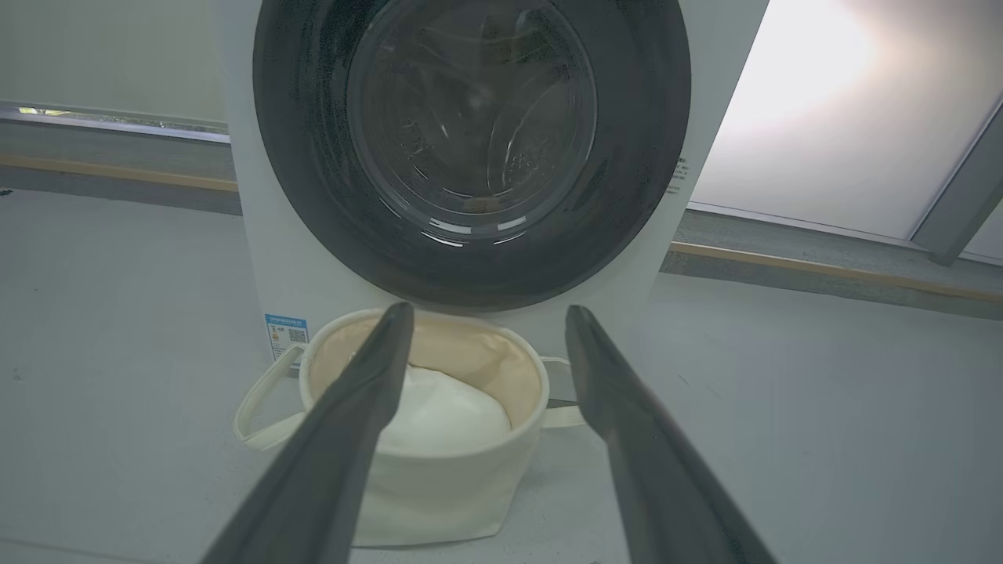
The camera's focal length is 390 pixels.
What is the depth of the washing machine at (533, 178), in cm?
50.1
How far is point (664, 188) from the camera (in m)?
0.464
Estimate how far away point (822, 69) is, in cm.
120.3
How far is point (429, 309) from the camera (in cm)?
59.5
